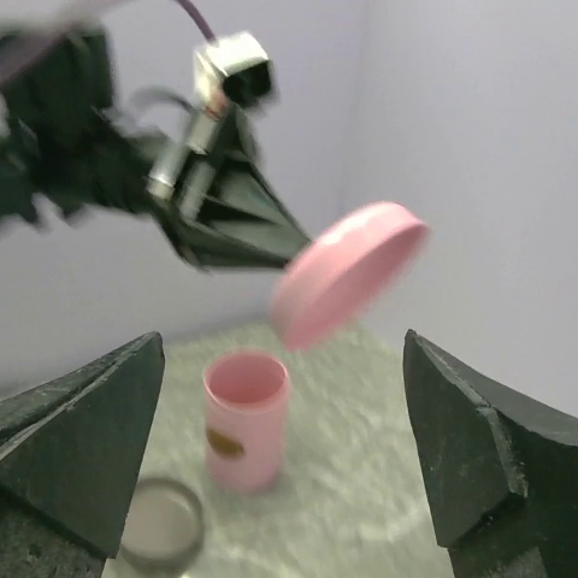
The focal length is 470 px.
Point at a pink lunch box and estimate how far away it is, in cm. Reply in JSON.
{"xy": [247, 414], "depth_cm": 54.5}
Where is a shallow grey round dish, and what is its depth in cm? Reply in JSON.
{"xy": [161, 523], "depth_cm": 57.4}
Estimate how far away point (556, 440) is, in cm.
6.9
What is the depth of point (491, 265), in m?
0.709
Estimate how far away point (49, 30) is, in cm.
27.0
